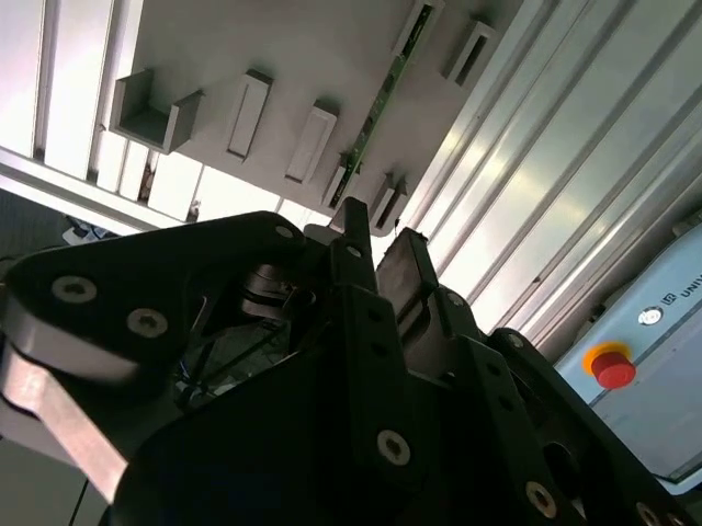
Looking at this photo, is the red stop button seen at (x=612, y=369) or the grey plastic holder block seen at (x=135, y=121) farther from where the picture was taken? The red stop button
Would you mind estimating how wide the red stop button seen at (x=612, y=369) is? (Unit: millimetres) 27 mm
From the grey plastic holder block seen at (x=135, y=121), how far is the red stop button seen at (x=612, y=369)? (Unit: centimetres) 38.6 cm
